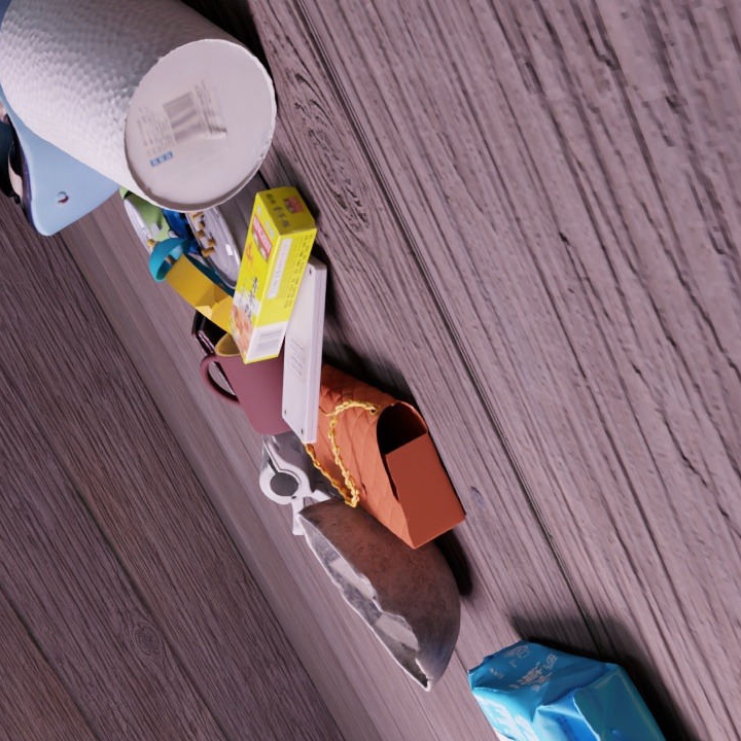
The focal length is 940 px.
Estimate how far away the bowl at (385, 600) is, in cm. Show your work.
Opposite edges: (300, 510), (441, 678)
True span across the line of sight: about 18.2 cm
Span in the image = sqrt((441 - 300)^2 + (678 - 510)^2) = 219 px
Distance = focal length * true span / span in the image = 940 * 18.2 / 219 = 78.1 cm
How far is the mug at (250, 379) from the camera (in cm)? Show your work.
Opposite edges: (209, 353), (291, 430)
True span across the line of sight: about 9.9 cm
Span in the image = sqrt((291 - 209)^2 + (430 - 353)^2) = 112 px
Distance = focal length * true span / span in the image = 940 * 9.9 / 112 = 83.1 cm
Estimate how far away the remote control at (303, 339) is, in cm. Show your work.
Opposite edges: (311, 258), (301, 442)
True span across the line of sight: about 13.4 cm
Span in the image = sqrt((311 - 301)^2 + (442 - 258)^2) = 184 px
Distance = focal length * true span / span in the image = 940 * 13.4 / 184 = 68.5 cm
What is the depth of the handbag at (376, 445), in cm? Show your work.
Opposite edges: (322, 364), (457, 525)
True span across the line of sight: about 16.1 cm
Span in the image = sqrt((457 - 322)^2 + (525 - 364)^2) = 210 px
Distance = focal length * true span / span in the image = 940 * 16.1 / 210 = 72.1 cm
